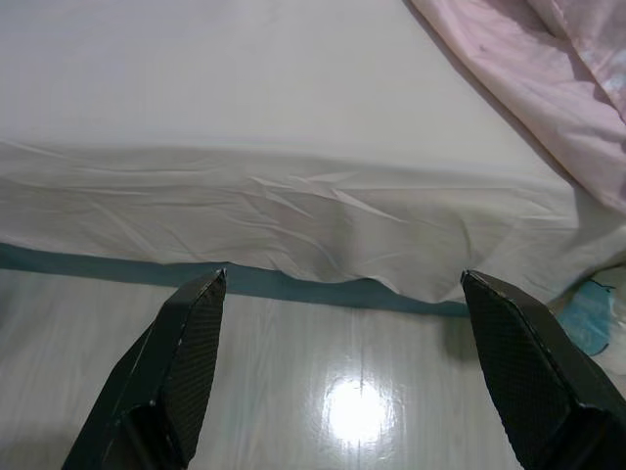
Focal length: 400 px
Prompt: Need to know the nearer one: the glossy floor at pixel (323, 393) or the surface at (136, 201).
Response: the surface at (136, 201)

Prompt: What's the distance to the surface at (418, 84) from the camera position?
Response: 36cm

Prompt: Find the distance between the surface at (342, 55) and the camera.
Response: 37cm

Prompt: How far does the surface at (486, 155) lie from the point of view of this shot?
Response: 34cm

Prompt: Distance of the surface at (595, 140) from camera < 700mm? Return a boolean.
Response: true

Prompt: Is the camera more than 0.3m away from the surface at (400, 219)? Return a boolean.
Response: true

